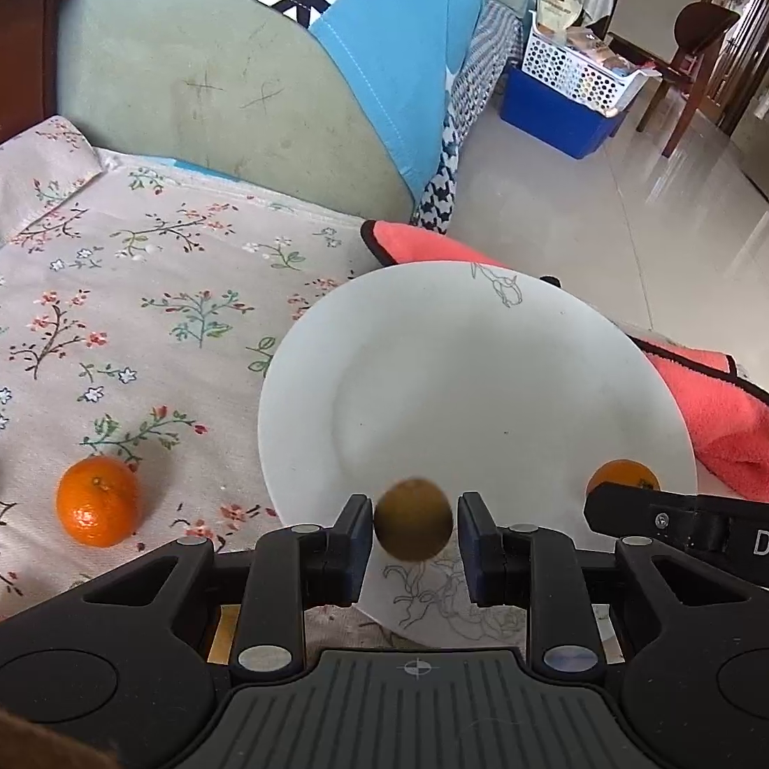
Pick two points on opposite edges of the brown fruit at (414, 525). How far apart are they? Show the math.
Real size ≈ 2.3 cm
Opposite edges: (414, 478), (414, 562)
Size in the image = 562 − 478 = 84 px
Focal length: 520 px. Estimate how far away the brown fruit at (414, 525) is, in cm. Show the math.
Depth = focal length × real size ÷ size in the image = 520 × 2.3 ÷ 84 = 14.2 cm
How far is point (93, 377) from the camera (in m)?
0.203
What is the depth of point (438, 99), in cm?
30.0
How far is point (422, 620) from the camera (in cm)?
16.7
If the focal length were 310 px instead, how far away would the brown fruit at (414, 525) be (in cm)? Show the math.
Depth = focal length × real size ÷ size in the image = 310 × 2.3 ÷ 84 = 8.5 cm
